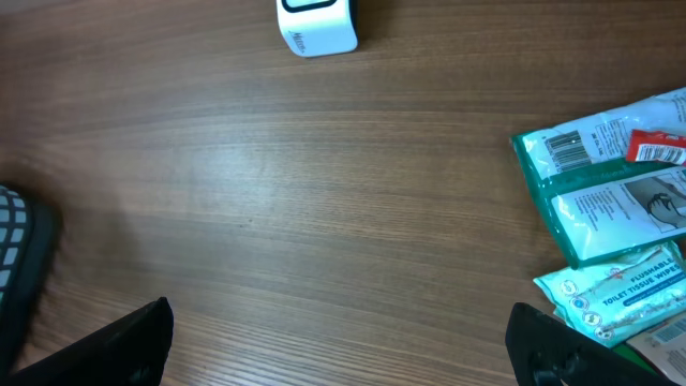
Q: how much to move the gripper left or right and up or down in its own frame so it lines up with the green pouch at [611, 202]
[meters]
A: Right 0.239 m, down 0.062 m.
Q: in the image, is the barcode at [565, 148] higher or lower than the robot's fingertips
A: Higher.
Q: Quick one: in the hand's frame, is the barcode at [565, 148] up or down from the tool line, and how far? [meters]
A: Down 0.028 m.
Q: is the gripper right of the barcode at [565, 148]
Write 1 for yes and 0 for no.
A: 0
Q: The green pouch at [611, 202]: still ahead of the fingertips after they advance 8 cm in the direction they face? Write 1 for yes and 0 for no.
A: 1
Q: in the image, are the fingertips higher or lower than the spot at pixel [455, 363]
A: Higher.
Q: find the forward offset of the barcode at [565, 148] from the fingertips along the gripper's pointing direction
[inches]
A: 9.8 in.
